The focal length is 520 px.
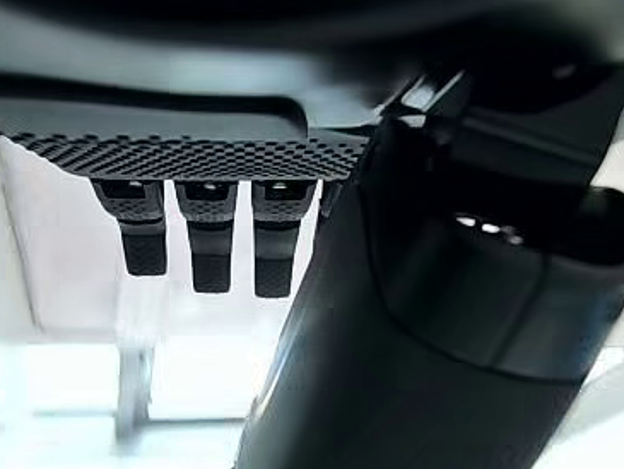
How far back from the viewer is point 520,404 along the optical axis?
0.195 feet

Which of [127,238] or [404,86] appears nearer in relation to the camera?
[404,86]

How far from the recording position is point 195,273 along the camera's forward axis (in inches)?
8.21

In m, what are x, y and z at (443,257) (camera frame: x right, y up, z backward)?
(0.013, -0.003, -0.055)

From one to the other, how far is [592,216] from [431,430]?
0.029 m

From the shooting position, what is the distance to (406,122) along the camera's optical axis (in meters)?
0.063

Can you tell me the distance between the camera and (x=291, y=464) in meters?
0.068

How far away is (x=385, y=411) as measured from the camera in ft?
0.206

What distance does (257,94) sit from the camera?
0.063 metres

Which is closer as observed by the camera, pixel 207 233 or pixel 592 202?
pixel 592 202

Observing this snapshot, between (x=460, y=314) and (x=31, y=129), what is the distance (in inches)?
2.36

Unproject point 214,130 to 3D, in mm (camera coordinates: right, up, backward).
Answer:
(-14, 14, -72)

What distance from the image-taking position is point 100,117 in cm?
6.6

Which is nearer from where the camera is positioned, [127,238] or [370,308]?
[370,308]

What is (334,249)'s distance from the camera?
0.211ft

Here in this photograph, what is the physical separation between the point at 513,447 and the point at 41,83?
0.229ft

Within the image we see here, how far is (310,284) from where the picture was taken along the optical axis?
68 millimetres

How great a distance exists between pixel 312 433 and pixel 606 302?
0.119ft

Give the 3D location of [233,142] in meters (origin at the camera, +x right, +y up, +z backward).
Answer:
(-0.012, 0.014, -0.079)

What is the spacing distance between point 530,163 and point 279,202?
10.2cm
